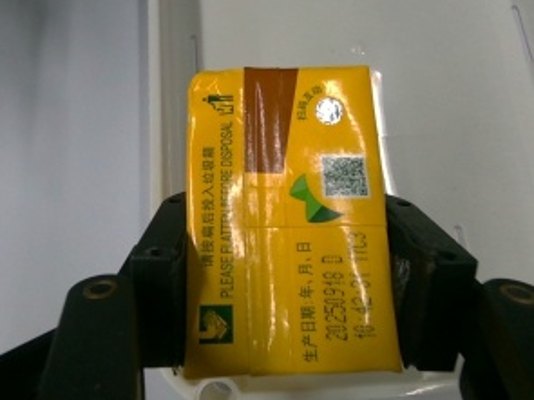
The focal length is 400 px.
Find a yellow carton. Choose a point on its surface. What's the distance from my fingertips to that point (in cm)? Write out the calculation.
Where the fingertips would meet: at (276, 214), depth ≈ 11.2 cm
Yellow carton: at (290, 297), depth ≈ 7.5 cm
Ahead = object depth - fingertip depth = 7.5 - 11.2 = -3.7 cm
Right of the fingertips ≈ 0.0 cm
Down from the fingertips ≈ 1.4 cm
Straight-line distance = sqrt(ahead^2 + right^2 + down^2) = sqrt((-3.7)^2 + 0.0^2 + 1.4^2) = 4.0 cm
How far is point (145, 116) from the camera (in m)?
0.209
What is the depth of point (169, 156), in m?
0.181
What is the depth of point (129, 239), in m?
0.191
